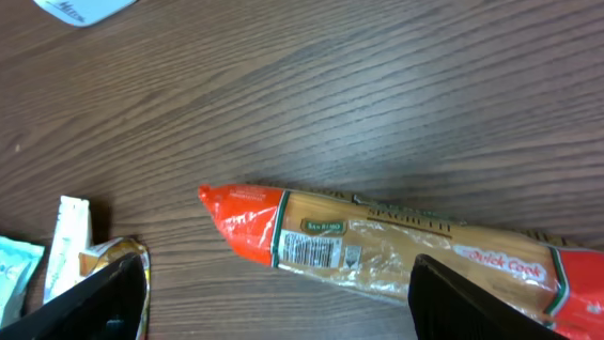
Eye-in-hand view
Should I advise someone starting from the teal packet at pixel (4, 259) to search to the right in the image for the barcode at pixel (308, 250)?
yes

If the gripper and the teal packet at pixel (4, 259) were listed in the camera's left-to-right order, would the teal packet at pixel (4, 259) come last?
no

